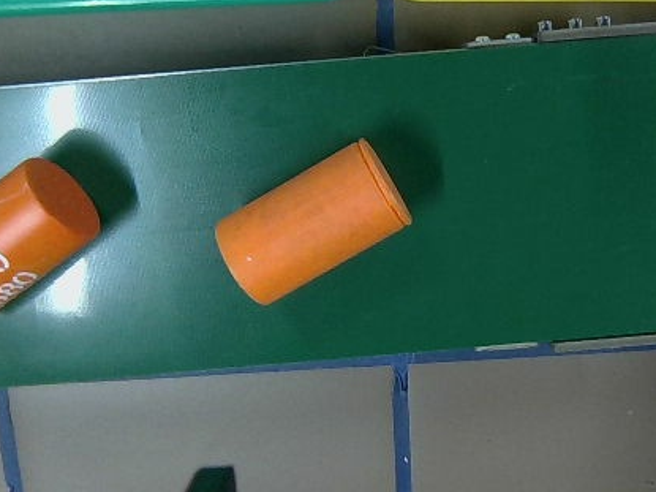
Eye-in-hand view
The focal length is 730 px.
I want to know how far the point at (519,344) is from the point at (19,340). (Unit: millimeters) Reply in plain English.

Measured in 3D, the distance from the point at (519,344) to the point at (19,340) is 256 millimeters.

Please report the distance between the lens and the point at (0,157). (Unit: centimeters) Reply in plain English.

The estimated depth of the point at (0,157) from the camera is 37.5 centimeters.

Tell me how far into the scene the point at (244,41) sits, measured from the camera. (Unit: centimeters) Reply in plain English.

The camera sees the point at (244,41) at a depth of 41.6 centimeters.

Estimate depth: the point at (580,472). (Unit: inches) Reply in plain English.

The range from the camera to the point at (580,472) is 18.3 inches.

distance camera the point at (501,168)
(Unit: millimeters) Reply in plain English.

From where the picture was taken, the point at (501,168) is about 354 millimeters away.

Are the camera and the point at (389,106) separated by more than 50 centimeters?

No

